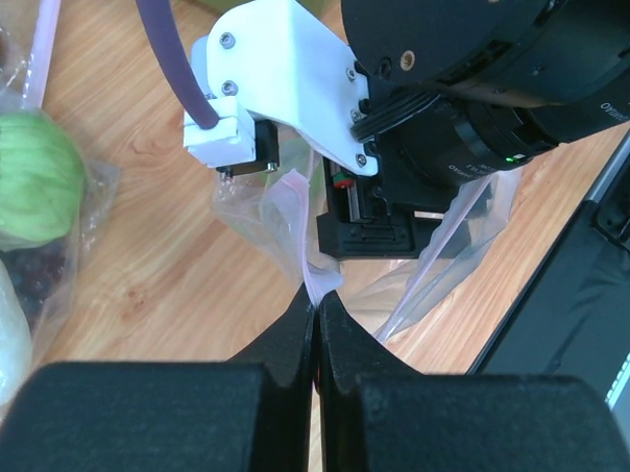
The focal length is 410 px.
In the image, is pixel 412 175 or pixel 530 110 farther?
pixel 412 175

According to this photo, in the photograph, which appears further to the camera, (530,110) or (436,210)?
(436,210)

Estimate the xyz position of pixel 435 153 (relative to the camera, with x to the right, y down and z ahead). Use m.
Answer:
(0.049, -0.034, 0.166)

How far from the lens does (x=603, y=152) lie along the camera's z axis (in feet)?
1.466

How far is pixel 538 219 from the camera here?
0.420m

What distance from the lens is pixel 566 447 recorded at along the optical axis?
0.029 m

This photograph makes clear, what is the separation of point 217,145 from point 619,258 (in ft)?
1.506

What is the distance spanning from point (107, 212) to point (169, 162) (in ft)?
0.227

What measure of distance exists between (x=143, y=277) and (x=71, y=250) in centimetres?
6.1

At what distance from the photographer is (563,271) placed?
1.347 ft

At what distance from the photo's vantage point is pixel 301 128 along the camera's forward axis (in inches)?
5.51

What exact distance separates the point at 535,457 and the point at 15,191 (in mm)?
319

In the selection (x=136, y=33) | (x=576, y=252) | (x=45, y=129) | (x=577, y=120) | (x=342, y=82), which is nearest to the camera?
(x=577, y=120)

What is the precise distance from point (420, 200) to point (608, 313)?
35.3 centimetres

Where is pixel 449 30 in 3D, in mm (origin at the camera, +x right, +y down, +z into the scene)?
(28, -43, 83)

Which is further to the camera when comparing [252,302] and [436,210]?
[252,302]

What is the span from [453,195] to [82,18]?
393 mm

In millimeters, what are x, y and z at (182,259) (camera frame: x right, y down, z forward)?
(-117, 21, 360)

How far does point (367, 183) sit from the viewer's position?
0.566ft

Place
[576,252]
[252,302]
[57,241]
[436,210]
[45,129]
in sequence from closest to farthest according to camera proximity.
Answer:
[436,210]
[45,129]
[57,241]
[252,302]
[576,252]

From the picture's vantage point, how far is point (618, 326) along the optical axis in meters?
0.406

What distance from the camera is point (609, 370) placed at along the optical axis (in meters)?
0.396

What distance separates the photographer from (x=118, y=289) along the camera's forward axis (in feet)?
1.144
